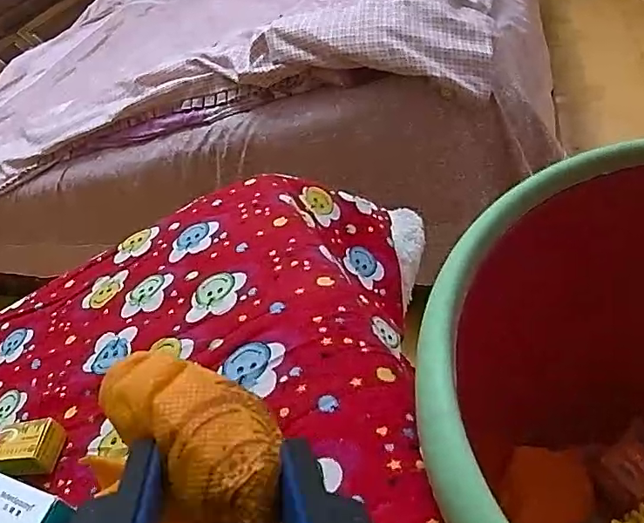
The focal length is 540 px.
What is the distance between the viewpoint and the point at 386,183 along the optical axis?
767mm

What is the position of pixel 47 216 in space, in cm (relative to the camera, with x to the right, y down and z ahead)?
(-65.0, -12.0, 116.3)

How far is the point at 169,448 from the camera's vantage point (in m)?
0.11

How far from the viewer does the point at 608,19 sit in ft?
5.83

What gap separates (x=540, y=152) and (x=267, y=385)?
0.60 m

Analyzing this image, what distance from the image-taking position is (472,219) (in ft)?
2.43

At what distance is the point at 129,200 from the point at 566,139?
108.8 centimetres

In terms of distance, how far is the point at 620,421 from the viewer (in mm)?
335

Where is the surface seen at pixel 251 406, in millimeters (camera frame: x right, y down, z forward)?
(-16, 34, 120)

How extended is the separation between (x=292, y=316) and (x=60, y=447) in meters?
0.14

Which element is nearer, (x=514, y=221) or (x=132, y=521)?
(x=132, y=521)

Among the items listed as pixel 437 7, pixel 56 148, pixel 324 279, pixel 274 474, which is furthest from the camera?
pixel 56 148

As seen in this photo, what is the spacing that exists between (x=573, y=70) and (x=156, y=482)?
6.006 ft

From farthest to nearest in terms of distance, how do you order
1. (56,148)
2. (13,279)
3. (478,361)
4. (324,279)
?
(13,279)
(56,148)
(324,279)
(478,361)

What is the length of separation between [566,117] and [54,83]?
1.75 m

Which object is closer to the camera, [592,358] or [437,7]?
[592,358]

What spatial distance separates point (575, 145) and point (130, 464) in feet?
4.60

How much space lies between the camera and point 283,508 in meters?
0.10

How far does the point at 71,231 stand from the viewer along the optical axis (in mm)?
1166

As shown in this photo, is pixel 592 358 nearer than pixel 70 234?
Yes

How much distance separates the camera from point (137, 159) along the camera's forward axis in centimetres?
95.4

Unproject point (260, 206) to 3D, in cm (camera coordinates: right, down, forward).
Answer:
(-4.1, -3.8, 36.7)

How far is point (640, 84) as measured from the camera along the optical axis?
54.10 inches
